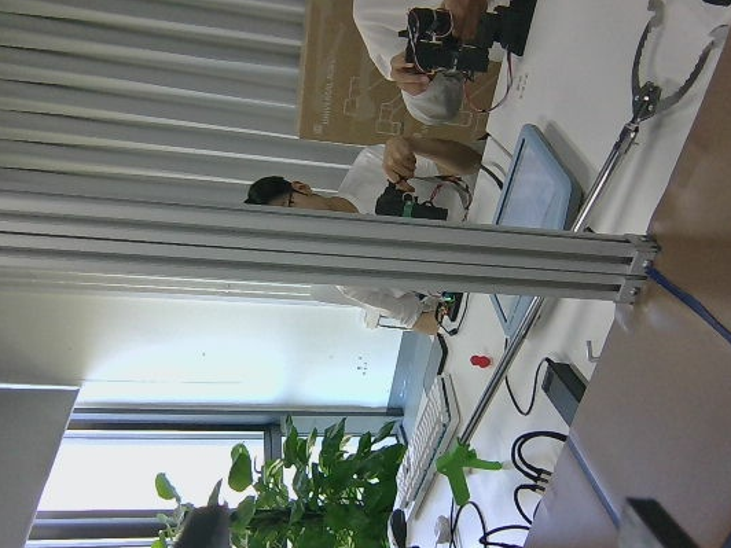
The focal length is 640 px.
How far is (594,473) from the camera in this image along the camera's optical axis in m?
0.695

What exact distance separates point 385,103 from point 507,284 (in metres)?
2.496

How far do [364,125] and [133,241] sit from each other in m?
2.560

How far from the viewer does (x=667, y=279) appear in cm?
59.5

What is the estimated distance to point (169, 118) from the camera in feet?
10.760

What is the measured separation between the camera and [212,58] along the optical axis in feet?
10.453

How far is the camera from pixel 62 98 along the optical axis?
3.177 meters

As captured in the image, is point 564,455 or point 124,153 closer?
point 564,455

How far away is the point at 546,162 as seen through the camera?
3.090 ft

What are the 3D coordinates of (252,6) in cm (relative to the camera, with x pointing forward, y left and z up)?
(311.5, 54.7, 129.4)

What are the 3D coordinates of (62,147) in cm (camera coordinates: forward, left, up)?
(327.7, 154.0, 64.2)

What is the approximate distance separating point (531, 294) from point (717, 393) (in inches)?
6.94

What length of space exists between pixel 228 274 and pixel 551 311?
0.569 meters

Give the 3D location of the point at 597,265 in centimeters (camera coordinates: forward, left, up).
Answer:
(60.2, -21.9, 0.8)

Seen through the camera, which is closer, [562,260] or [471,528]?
[562,260]

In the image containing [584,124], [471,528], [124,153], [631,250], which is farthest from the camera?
[124,153]

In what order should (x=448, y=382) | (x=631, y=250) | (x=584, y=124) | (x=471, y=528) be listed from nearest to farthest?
1. (x=631, y=250)
2. (x=584, y=124)
3. (x=471, y=528)
4. (x=448, y=382)

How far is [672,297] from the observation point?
58.7 cm

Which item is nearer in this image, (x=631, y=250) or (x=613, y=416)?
(x=631, y=250)

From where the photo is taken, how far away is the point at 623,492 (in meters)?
0.641

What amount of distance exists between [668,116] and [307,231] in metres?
0.457

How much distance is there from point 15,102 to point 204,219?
316.7 cm

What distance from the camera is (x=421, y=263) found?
57.2cm
